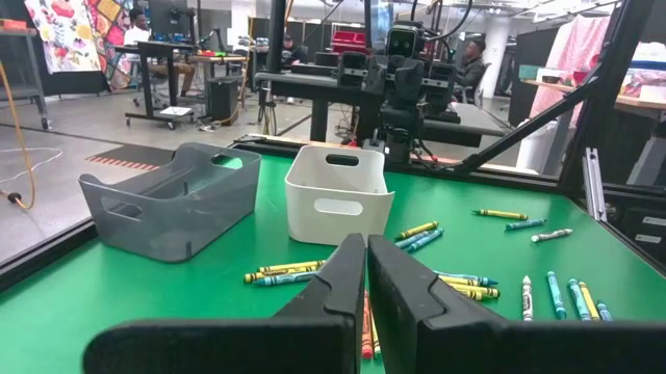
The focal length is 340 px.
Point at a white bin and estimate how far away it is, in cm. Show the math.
Pixel: (338, 197)
Opposite edges: (286, 192), (391, 200)
Span in the image = √((391 - 286)² + (200 - 192)²) = 105 px
Actual span ≈ 12.7 cm
Distance = focal length × actual span / span in the image = 340 × 12.7 / 105 = 41.1 cm
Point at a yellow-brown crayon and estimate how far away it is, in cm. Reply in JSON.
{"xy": [431, 224], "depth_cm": 50.3}
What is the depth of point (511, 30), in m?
4.08
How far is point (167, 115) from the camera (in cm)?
405.1
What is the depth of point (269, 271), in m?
0.37
